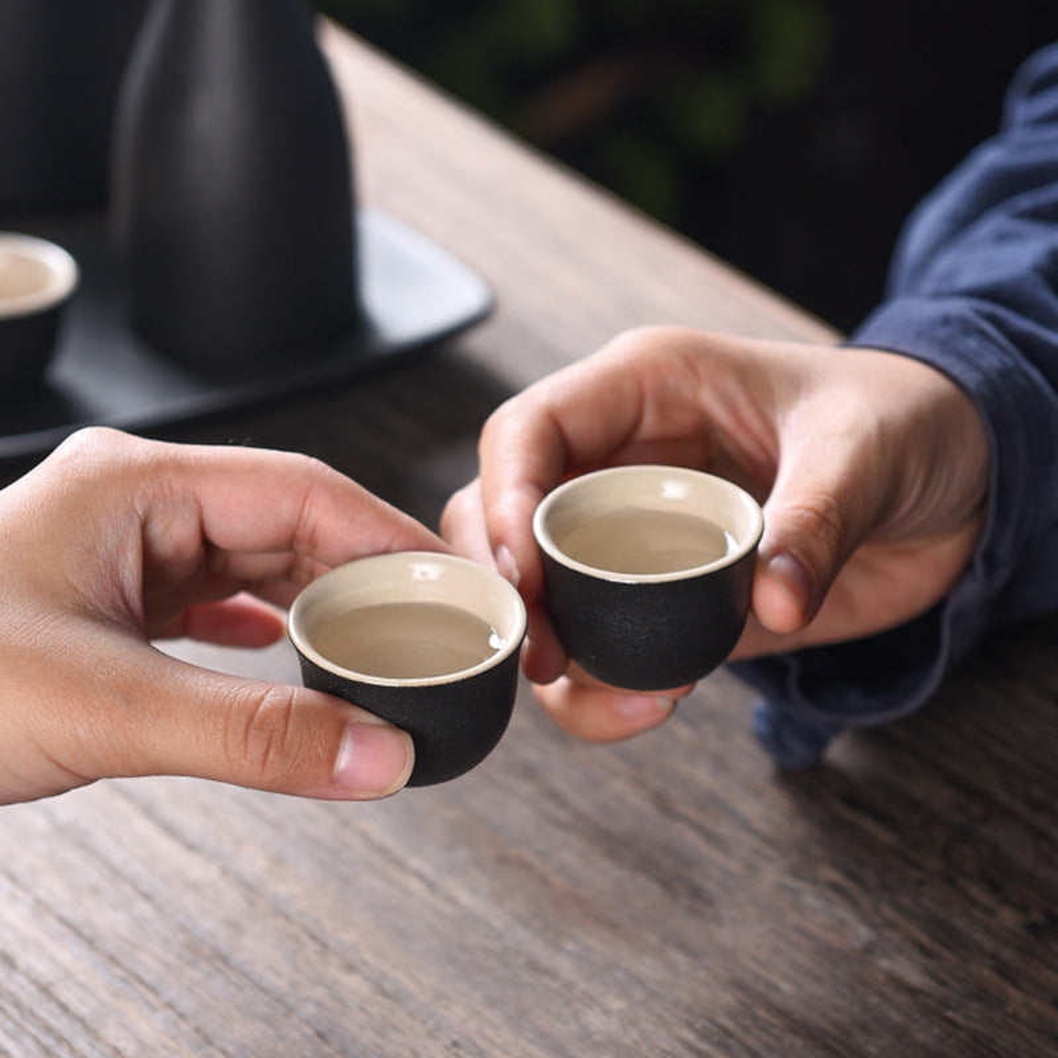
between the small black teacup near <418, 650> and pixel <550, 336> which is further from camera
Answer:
Pixel <550, 336>.
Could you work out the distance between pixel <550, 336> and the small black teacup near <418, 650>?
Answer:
About 24.9 cm.
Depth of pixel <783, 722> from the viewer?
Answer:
About 52.9 cm.
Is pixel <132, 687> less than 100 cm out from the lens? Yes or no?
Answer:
Yes.
